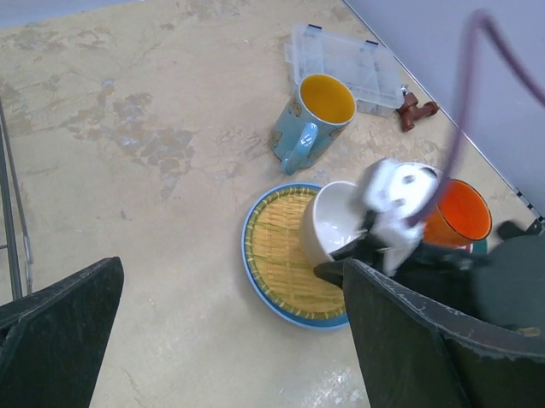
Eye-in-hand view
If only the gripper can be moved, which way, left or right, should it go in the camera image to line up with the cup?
right

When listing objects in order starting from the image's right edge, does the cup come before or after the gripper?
before

